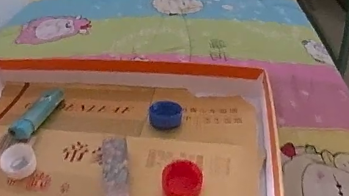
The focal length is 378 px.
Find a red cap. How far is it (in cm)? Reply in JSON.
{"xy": [182, 180], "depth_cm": 28.5}
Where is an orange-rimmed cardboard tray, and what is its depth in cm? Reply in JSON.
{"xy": [273, 149], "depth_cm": 27.7}
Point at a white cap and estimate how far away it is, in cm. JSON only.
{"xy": [19, 160], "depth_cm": 31.3}
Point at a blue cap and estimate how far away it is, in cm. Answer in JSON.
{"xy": [165, 113], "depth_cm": 35.2}
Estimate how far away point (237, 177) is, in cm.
28.6
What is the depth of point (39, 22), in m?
0.580
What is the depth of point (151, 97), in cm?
38.3
